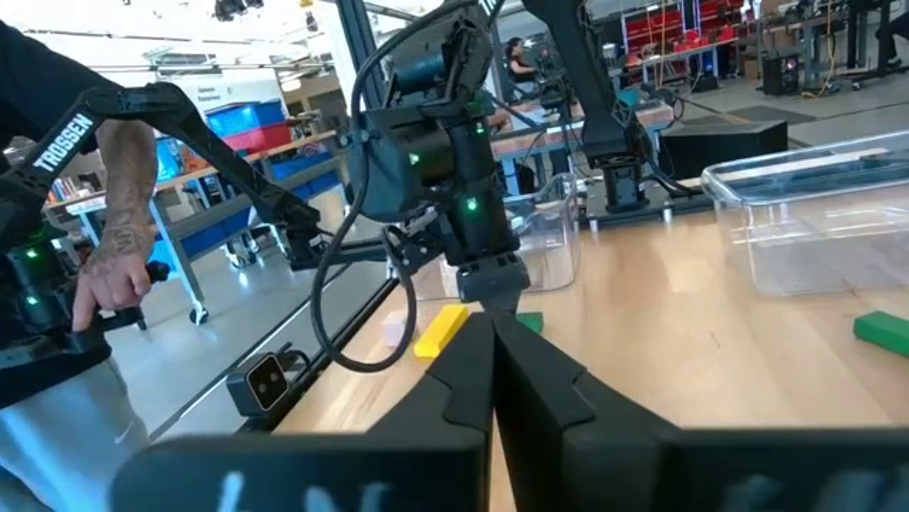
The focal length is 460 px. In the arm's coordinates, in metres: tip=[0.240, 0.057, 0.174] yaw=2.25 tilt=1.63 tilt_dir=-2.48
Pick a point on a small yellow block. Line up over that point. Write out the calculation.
Small yellow block: pixel (449, 319)
Going straight down, the gripper lands: below the image
Error right in the image ≈ -0.054 m
Error up in the image ≈ 0.368 m
Image right, in the arm's axes = (cos(yaw), sin(yaw)) = (cos(2.25), sin(2.25)) = (-0.628, 0.778)
Image up, in the arm's axes = (-sin(yaw), cos(yaw)) = (-0.778, -0.628)
Move = error right × image right + error up × image up = -0.054 × (-0.628, 0.778) + 0.368 × (-0.778, -0.628) = (-0.252, -0.273) m
New position = tip + move = (0.240, 0.057) + (-0.252, -0.273) = (-0.012, -0.216) m
Length of the move = √((-0.252)² + (-0.273)²) = 0.372 m
Lined up already (within 0.02 m)? 0.372 ≥ 0.02, so no
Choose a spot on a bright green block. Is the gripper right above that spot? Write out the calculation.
Bright green block: pixel (878, 327)
Going straight down, the gripper lands: below the image
Error right in the image ≈ 0.268 m
Error up in the image ≈ 0.199 m
Image right, in the arm's axes = (cos(yaw), sin(yaw)) = (cos(2.25), sin(2.25)) = (-0.628, 0.778)
Image up, in the arm's axes = (-sin(yaw), cos(yaw)) = (-0.778, -0.628)
Move = error right × image right + error up × image up = 0.268 × (-0.628, 0.778) + 0.199 × (-0.778, -0.628) = (-0.323, 0.084) m
New position = tip + move = (0.240, 0.057) + (-0.323, 0.084) = (-0.083, 0.141) m
Length of the move = √((-0.323)² + 0.084²) = 0.334 m
Lined up (within 0.02 m)? 0.334 ≥ 0.02, so no
